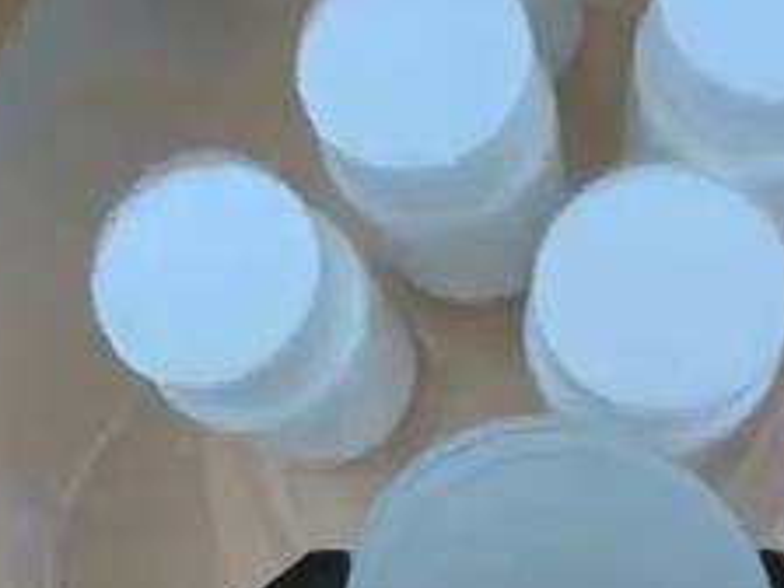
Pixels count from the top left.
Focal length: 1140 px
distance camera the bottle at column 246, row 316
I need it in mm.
~167 mm

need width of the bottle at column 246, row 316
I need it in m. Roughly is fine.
~0.04 m

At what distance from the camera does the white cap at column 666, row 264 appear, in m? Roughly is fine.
~0.16 m

